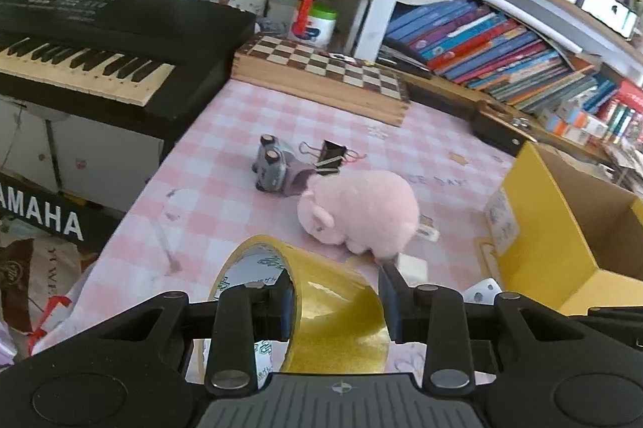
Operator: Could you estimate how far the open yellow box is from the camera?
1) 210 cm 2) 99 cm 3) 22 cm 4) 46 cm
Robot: 4
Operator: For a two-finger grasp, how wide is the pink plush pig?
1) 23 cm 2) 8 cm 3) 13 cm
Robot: 2
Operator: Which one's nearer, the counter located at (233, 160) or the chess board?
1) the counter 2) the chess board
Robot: 1
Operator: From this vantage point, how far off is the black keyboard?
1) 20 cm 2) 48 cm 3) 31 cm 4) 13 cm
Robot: 2
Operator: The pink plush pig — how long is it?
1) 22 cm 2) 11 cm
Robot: 2
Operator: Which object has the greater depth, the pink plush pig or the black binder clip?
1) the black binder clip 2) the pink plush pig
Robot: 1
